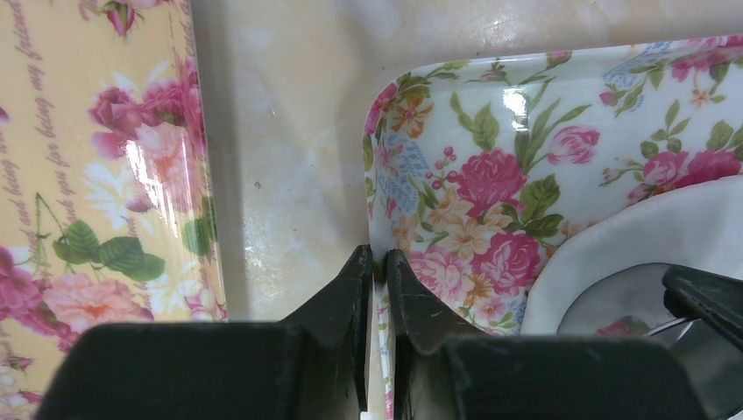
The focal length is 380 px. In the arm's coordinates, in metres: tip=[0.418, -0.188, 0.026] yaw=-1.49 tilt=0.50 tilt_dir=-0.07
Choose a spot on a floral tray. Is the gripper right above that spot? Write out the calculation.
Floral tray: pixel (522, 143)
Spot straight below the gripper: (377, 259)
Error right in the picture ~ 0.054 m
Error up in the picture ~ 0.044 m
Picture right, in the arm's axes = (cos(yaw), sin(yaw)) = (cos(-1.49), sin(-1.49)) = (0.081, -0.997)
Picture up, in the arm's axes = (-sin(yaw), cos(yaw)) = (0.997, 0.081)
Move = error right * picture right + error up * picture up = 0.054 * (0.081, -0.997) + 0.044 * (0.997, 0.081) = (0.048, -0.050) m
Goal = tip + move = (0.418, -0.188) + (0.048, -0.050) = (0.466, -0.238) m
Distance to move = sqrt(0.048**2 + (-0.050)**2) = 0.069 m
Lined up (within 0.02 m)? 0.069 >= 0.02, so no
